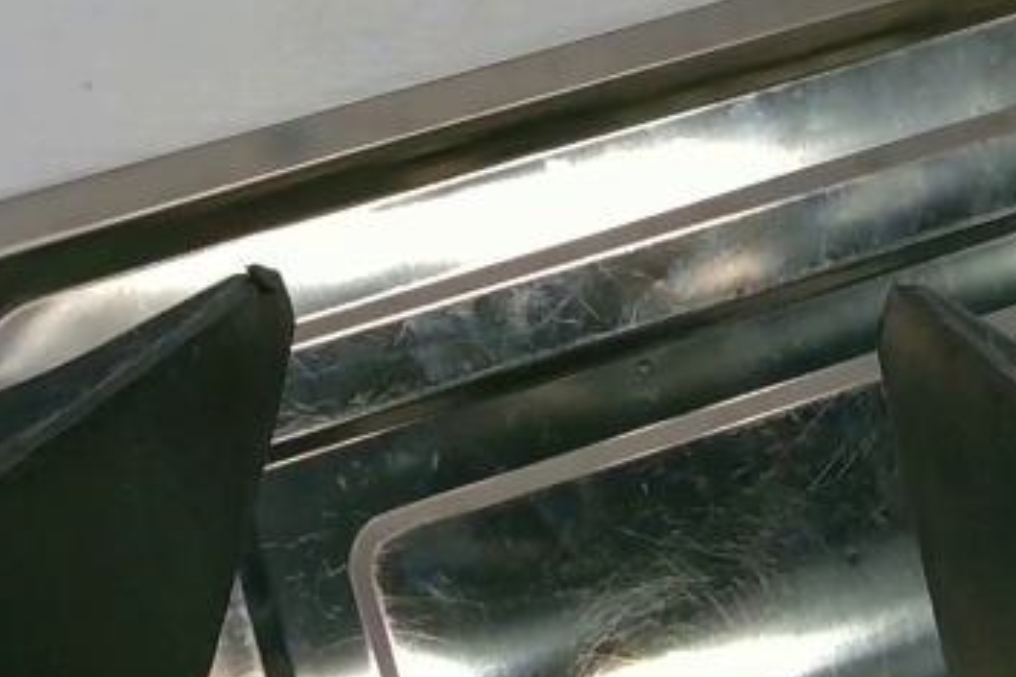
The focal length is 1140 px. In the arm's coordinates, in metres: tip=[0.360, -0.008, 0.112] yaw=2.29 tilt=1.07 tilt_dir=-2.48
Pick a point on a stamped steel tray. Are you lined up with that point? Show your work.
Stamped steel tray: pixel (579, 592)
Going straight down, the gripper lands at: (554, 332)
Error right in the picture ≈ 0.006 m
Error up in the picture ≈ -0.054 m
Picture right, in the arm's axes = (cos(yaw), sin(yaw)) = (cos(2.29), sin(2.29)) = (-0.659, 0.752)
Picture up, in the arm's axes = (-sin(yaw), cos(yaw)) = (-0.752, -0.659)
Move = error right × picture right + error up × picture up = 0.006 × (-0.659, 0.752) + (-0.054) × (-0.752, -0.659) = (0.037, 0.040) m
Goal = tip + move = (0.360, -0.008) + (0.037, 0.040) = (0.397, 0.032) m
Distance to move = √(0.037² + 0.040²) = 0.054 m
Lined up (within 0.02 m)? 0.054 ≥ 0.02, so no
